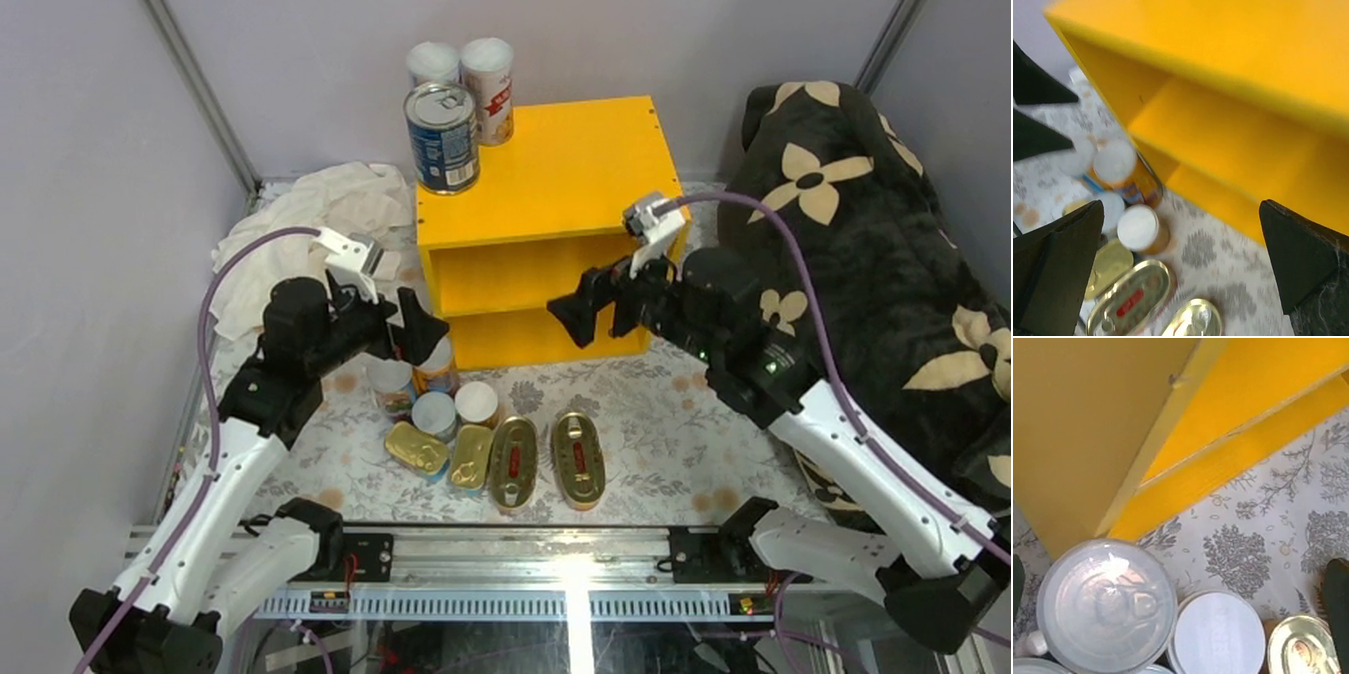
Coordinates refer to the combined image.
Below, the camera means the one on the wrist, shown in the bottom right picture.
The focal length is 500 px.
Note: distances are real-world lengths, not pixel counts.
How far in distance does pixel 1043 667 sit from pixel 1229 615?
13.8 cm

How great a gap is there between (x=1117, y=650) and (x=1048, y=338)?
140 mm

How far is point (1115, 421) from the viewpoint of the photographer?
15.4 cm

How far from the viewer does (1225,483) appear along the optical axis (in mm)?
432

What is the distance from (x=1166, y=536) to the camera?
1.338ft

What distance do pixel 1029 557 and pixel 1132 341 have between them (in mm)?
278

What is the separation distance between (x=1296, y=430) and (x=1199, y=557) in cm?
15.6

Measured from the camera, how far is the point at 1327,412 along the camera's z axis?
486mm

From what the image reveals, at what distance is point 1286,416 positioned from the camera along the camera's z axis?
1.539 ft

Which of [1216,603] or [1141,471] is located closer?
[1141,471]

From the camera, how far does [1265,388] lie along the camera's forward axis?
241 mm

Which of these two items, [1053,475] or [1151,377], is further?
[1053,475]

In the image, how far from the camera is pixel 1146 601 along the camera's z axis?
0.244 m

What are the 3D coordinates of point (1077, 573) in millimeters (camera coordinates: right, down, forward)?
(-49, 32, 237)

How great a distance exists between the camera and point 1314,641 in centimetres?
37.3

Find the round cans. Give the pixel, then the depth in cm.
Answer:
(1106,608), 23.8 cm

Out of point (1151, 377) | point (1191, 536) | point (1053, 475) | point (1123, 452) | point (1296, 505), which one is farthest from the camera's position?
point (1296, 505)

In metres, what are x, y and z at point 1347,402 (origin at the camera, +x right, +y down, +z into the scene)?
(0.164, -0.103, 0.497)
